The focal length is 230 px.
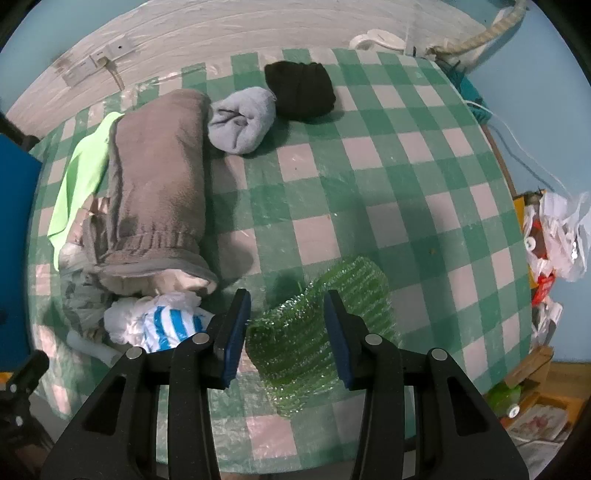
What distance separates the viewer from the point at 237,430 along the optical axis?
11.7cm

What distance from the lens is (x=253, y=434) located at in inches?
4.55

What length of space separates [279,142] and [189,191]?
9.8cm

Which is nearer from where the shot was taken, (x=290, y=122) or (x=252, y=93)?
(x=252, y=93)

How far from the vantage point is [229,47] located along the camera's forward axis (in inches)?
7.66

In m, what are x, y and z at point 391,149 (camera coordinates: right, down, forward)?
(0.100, -0.085, 0.188)

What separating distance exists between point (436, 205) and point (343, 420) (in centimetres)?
19.1

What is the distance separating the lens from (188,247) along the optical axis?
13.2 centimetres

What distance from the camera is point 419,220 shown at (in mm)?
170

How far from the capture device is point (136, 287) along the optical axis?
5.73 inches

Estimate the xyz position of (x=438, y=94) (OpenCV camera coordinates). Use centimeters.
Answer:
(18.8, -17.9, 19.1)

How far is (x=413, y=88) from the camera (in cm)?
19.7

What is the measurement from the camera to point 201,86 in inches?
7.71

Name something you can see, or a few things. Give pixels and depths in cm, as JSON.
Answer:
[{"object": "green bubble-wrap sheet", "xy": [318, 332], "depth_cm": 12.9}, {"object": "black sock ball", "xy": [299, 89], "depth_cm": 16.1}, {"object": "brown fleece roll", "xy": [155, 185], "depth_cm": 13.4}, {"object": "checked table", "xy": [369, 185], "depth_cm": 18.1}, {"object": "grey sock ball", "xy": [240, 122], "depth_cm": 16.4}]

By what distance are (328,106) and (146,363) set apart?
0.698 feet

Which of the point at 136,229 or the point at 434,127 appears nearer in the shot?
the point at 136,229

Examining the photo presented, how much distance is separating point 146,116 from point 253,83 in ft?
0.38

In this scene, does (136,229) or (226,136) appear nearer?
(136,229)
